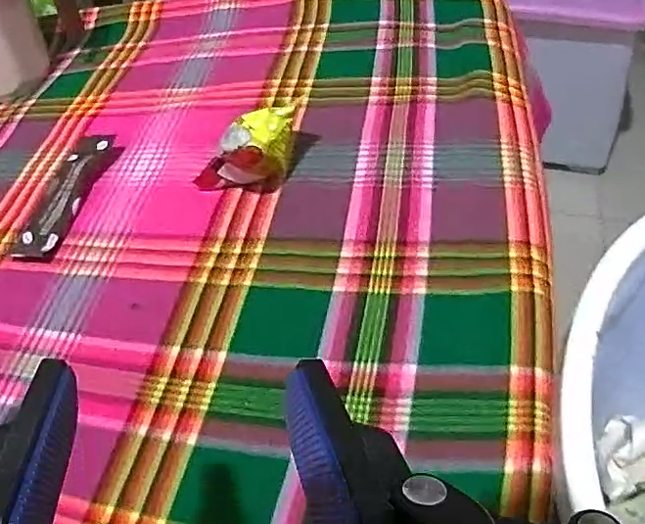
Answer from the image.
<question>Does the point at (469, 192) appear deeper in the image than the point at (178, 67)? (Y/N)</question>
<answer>N</answer>
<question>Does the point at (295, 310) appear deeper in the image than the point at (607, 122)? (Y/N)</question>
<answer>N</answer>
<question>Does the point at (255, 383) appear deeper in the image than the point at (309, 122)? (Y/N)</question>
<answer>N</answer>
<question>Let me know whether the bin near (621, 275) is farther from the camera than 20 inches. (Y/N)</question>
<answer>N</answer>
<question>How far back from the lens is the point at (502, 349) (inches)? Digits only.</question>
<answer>8.9</answer>
